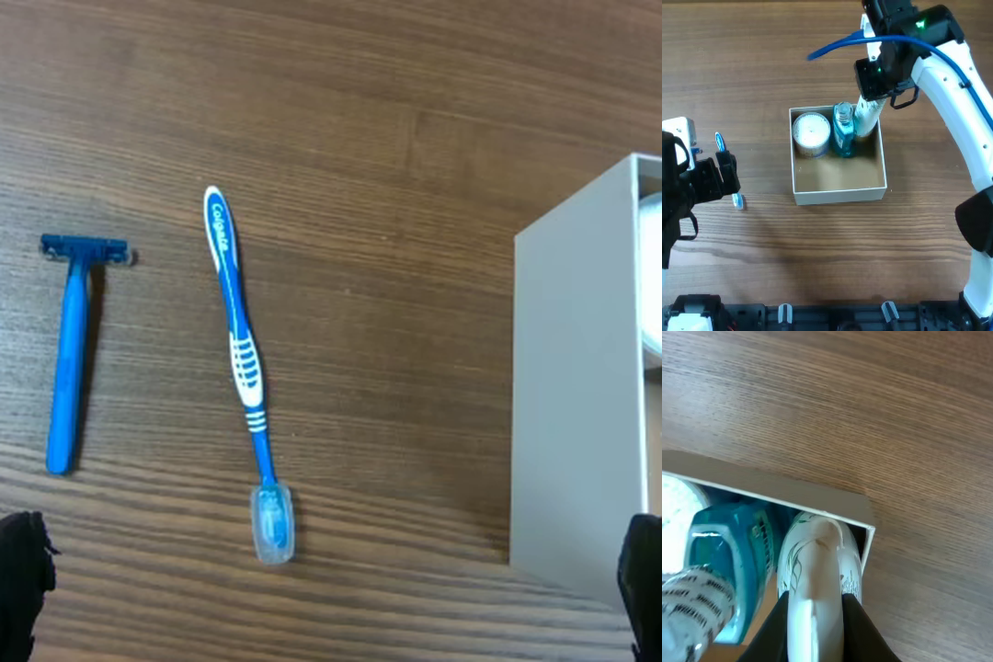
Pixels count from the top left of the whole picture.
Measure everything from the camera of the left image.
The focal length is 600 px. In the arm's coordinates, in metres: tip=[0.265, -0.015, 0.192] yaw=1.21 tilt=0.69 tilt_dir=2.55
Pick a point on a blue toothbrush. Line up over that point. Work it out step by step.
Blue toothbrush: pixel (245, 369)
Where the gripper would land: (257, 488)
Offset right in the image: about -0.008 m
Offset up in the image: about 0.057 m
Image right, in the arm's axes = (cos(yaw), sin(yaw)) = (cos(1.21), sin(1.21)) = (0.353, 0.936)
Image up, in the arm's axes = (-sin(yaw), cos(yaw)) = (-0.936, 0.353)
Move = offset right * image right + offset up * image up = -0.008 * (0.353, 0.936) + 0.057 * (-0.936, 0.353) = (-0.056, 0.013) m
New position = tip + move = (0.265, -0.015) + (-0.056, 0.013) = (0.209, -0.002) m
Length of the move = sqrt((-0.056)^2 + 0.013^2) = 0.057 m
Lined up to begin with (within 0.02 m)? 0.057 >= 0.02, so no
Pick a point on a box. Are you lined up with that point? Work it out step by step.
Box: pixel (578, 384)
Where the gripper would land: (257, 488)
Offset right in the image: about 0.136 m
Offset up in the image: about 0.046 m
Image right, in the arm's axes = (cos(yaw), sin(yaw)) = (cos(1.21), sin(1.21)) = (0.353, 0.936)
Image up, in the arm's axes = (-sin(yaw), cos(yaw)) = (-0.936, 0.353)
Move = offset right * image right + offset up * image up = 0.136 * (0.353, 0.936) + 0.046 * (-0.936, 0.353) = (0.005, 0.144) m
New position = tip + move = (0.265, -0.015) + (0.005, 0.144) = (0.270, 0.129) m
Length of the move = sqrt(0.005^2 + 0.144^2) = 0.144 m
Lined up (within 0.02 m)? 0.144 >= 0.02, so no
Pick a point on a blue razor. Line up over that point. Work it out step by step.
Blue razor: pixel (74, 359)
Where the gripper would land: (257, 488)
Offset right in the image: about -0.086 m
Offset up in the image: about 0.057 m
Image right, in the arm's axes = (cos(yaw), sin(yaw)) = (cos(1.21), sin(1.21)) = (0.353, 0.936)
Image up, in the arm's axes = (-sin(yaw), cos(yaw)) = (-0.936, 0.353)
Move = offset right * image right + offset up * image up = -0.086 * (0.353, 0.936) + 0.057 * (-0.936, 0.353) = (-0.084, -0.060) m
New position = tip + move = (0.265, -0.015) + (-0.084, -0.060) = (0.181, -0.075) m
Length of the move = sqrt((-0.084)^2 + (-0.060)^2) = 0.103 m
Lined up to begin with (within 0.02 m)? 0.103 >= 0.02, so no
